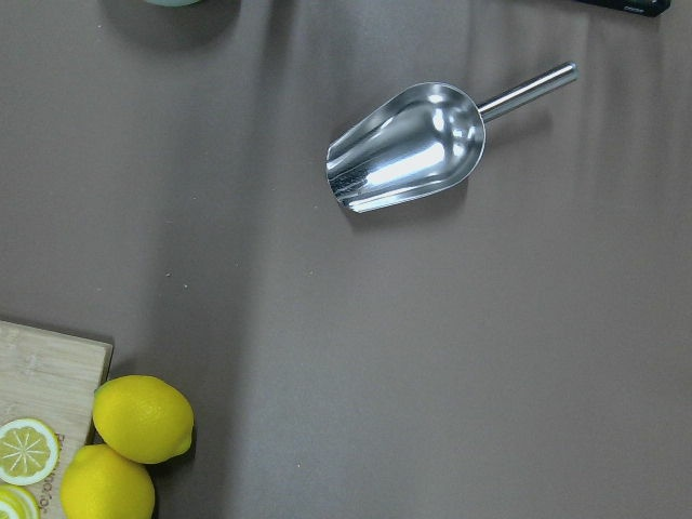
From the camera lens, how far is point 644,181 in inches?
19.72

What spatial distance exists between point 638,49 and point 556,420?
38.2 cm

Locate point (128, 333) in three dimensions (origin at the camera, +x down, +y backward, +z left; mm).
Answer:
(71, -469, 206)

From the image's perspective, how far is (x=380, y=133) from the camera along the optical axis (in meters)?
0.465

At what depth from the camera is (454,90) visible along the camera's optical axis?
44.7cm

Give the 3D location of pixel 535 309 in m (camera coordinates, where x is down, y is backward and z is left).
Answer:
(0.051, -0.490, -0.185)

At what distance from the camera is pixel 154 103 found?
47.9 cm

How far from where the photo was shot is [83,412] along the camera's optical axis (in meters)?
0.448

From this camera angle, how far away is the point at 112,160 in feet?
1.558

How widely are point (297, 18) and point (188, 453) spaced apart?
0.430m

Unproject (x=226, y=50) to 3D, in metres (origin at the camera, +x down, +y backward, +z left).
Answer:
(-0.202, -0.485, 0.117)

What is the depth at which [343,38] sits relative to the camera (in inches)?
19.35

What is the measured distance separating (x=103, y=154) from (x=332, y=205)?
0.732 ft

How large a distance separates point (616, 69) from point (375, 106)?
249 millimetres

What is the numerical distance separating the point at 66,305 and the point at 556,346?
47.0 centimetres

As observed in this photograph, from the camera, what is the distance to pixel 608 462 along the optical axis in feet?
1.601

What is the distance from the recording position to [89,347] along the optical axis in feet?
1.480
